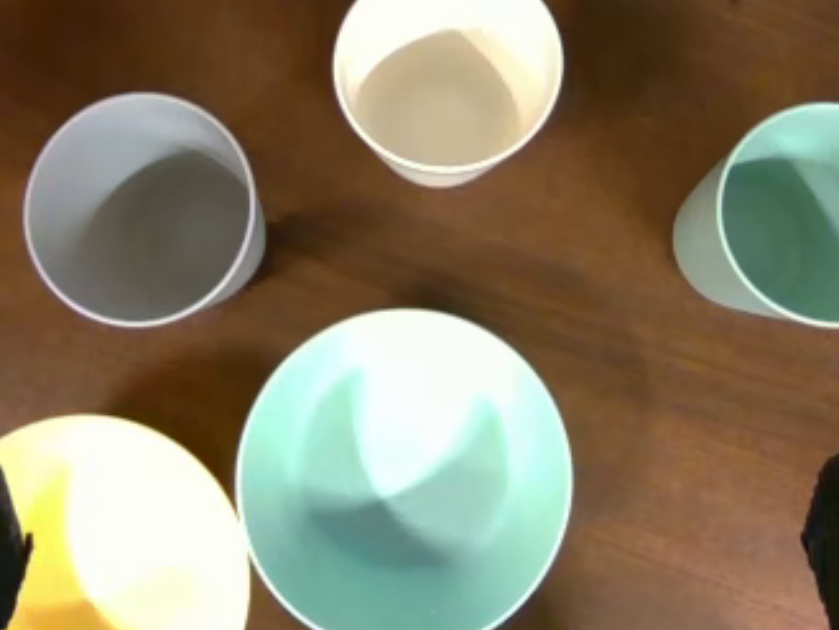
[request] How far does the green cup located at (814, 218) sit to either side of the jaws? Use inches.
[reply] 6.4 in to the right
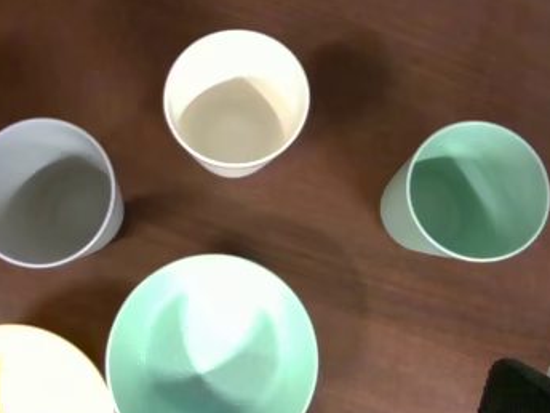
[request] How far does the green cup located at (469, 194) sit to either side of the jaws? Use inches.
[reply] 6.0 in to the right
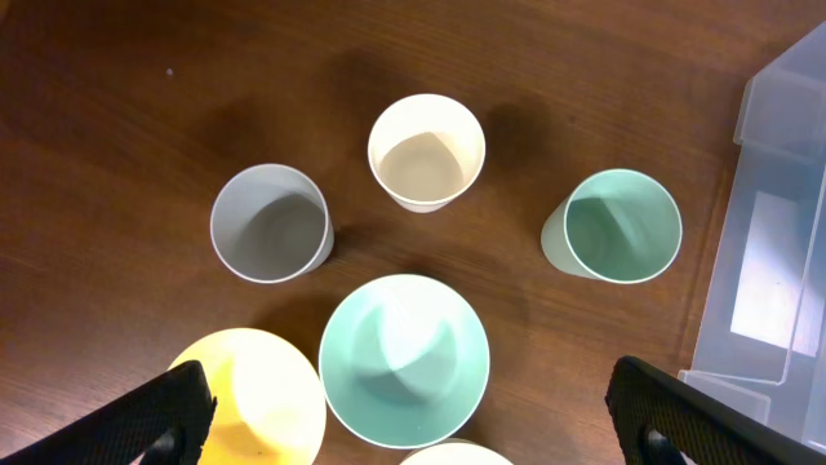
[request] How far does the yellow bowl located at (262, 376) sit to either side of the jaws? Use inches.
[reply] 4.8 in to the left
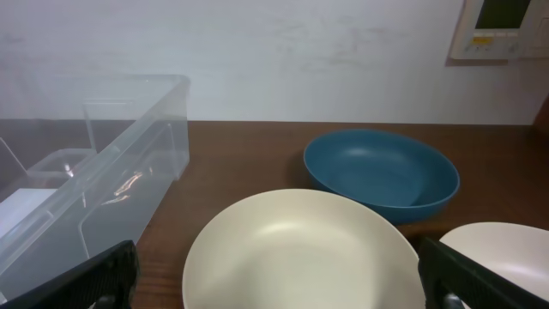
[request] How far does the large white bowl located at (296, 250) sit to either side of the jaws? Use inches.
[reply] 1.0 in to the right
